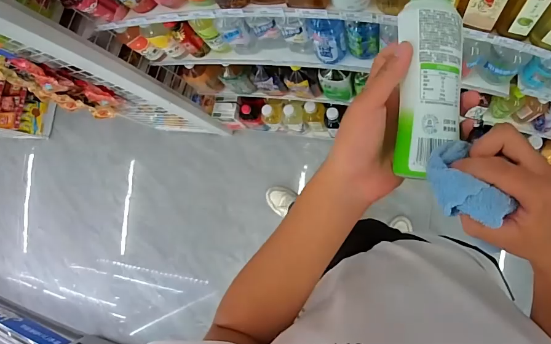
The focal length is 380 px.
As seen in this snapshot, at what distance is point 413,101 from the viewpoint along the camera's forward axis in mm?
293

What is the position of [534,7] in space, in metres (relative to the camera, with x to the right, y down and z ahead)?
(0.337, -0.251, 0.397)

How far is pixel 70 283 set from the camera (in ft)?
6.171

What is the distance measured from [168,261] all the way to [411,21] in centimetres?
168.1

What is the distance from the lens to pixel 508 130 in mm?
249

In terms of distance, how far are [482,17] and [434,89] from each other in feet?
1.025

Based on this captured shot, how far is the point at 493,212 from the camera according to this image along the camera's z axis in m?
0.230

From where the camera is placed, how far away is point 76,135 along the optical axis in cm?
191.9

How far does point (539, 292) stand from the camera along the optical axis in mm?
307

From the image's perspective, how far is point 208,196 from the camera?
5.392 feet

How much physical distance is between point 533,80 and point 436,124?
1.769ft

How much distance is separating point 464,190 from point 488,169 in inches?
1.07

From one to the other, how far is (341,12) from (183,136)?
1206 millimetres

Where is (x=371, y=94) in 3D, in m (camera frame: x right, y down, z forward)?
(0.077, -0.066, 0.302)

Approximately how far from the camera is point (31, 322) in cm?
171.1

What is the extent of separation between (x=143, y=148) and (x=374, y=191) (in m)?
1.620

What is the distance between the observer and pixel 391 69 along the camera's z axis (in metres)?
0.292

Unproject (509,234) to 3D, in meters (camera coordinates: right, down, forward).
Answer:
(0.184, 0.044, 0.254)
